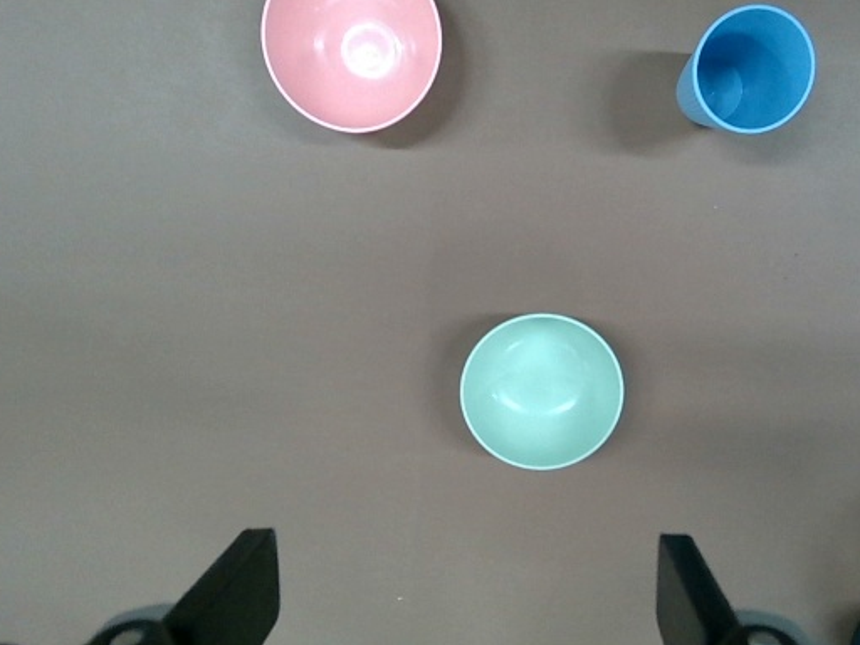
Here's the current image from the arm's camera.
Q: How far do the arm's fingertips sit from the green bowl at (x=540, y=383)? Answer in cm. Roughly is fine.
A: Approximately 42 centimeters.
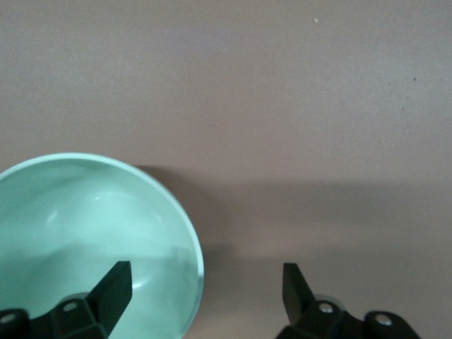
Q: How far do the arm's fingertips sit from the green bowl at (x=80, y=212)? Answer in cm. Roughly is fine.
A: Approximately 10 centimeters.
